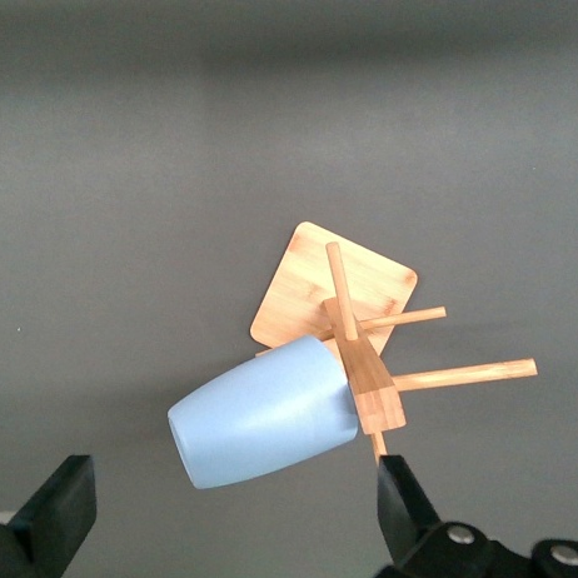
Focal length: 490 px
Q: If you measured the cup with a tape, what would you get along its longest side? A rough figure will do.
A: 4 inches
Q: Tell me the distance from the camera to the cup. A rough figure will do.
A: 12 inches
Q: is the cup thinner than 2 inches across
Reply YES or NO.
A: NO
